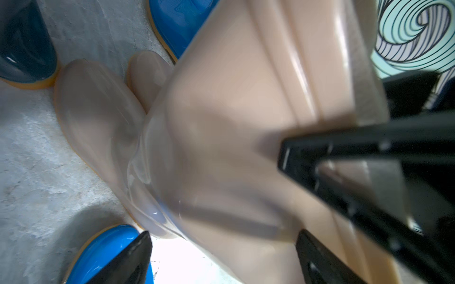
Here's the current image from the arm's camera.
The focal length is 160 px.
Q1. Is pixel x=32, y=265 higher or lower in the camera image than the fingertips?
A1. In the camera image, pixel x=32, y=265 appears lower than the fingertips.

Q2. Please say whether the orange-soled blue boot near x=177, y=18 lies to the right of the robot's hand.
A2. No.

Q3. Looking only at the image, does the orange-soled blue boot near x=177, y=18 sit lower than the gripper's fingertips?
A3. No.

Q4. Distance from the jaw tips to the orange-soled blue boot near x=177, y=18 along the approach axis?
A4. Close to 31.3 cm.

